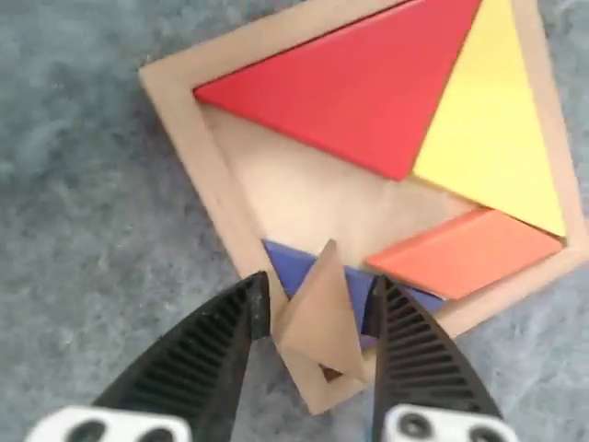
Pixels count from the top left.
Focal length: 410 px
straight-line distance the tan triangle located at column 317, row 322 to point column 520, row 184 = 9 cm.
straight-line distance point column 416, row 273 to point column 121, row 113 = 10 cm.
straight-line distance point column 458, row 141 to point column 542, row 396 = 12 cm.
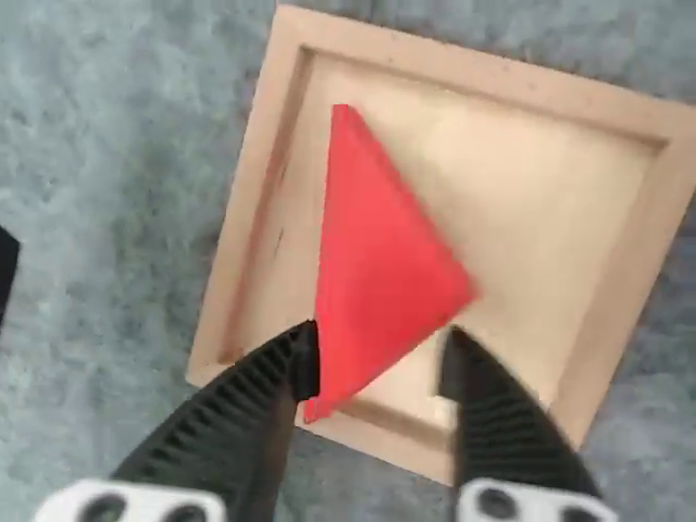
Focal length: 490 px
straight-line distance point column 442, row 42 to the square wooden tray located at column 610, row 108 = 5 cm.
straight-line distance point column 47, row 481 to point column 136, row 414 = 5 cm.
straight-line distance point column 204, row 176 to point column 211, row 473 = 10 cm.
